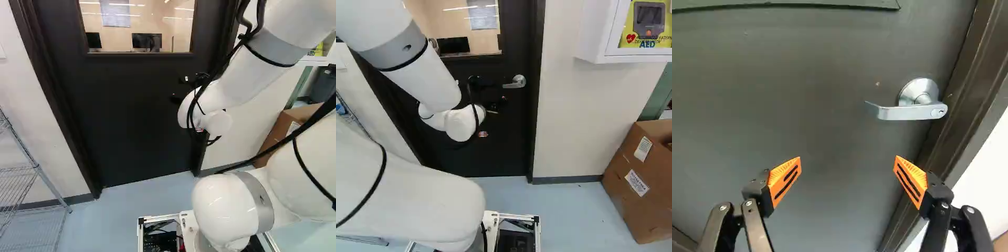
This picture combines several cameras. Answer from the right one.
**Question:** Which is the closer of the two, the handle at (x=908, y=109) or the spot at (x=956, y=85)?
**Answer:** Closer: the handle at (x=908, y=109)

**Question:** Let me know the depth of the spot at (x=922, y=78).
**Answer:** I'd estimate 25 centimetres.

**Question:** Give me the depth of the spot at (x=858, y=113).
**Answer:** Roughly 28 centimetres from the viewpoint.

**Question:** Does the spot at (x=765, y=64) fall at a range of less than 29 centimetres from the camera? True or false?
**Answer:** true

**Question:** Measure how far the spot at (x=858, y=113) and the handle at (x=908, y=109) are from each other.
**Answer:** Best guess: 10 centimetres.

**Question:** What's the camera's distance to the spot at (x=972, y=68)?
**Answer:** It's 21 centimetres away.

